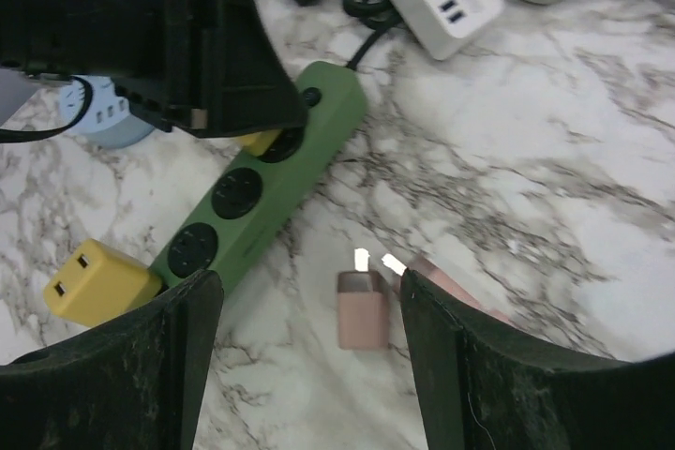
Is the x-value of the white power strip at column 445, row 22 larger than that of the round pale blue socket hub at column 112, row 128 in the image?
Yes

To start with the rightmost of the two items in the image, which should the arm pick up, the white power strip at column 445, row 22 or the round pale blue socket hub at column 112, row 128?
The white power strip

